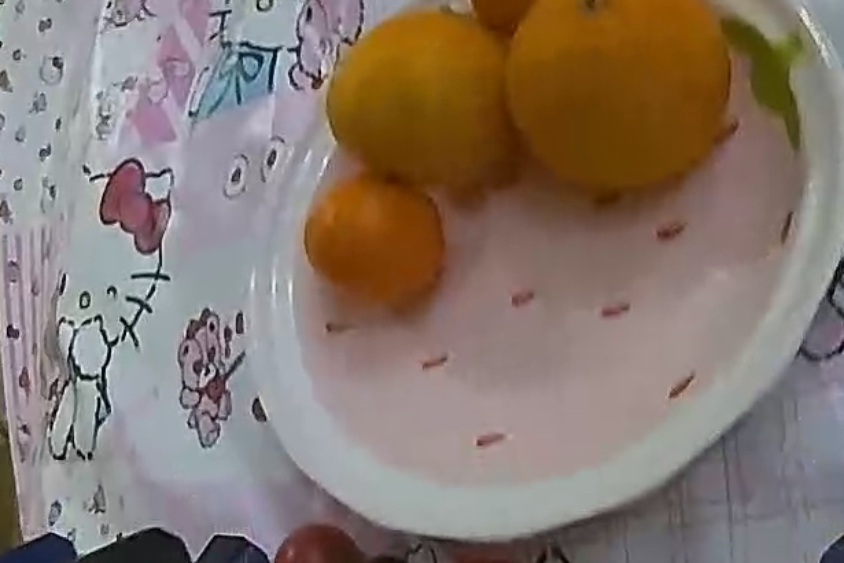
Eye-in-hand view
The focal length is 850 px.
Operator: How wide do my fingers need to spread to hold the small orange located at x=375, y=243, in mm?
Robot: 44
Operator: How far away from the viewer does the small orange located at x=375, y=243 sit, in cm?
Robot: 24.5
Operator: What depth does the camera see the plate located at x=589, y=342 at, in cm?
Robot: 23.8
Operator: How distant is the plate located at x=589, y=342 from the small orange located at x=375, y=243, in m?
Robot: 0.069
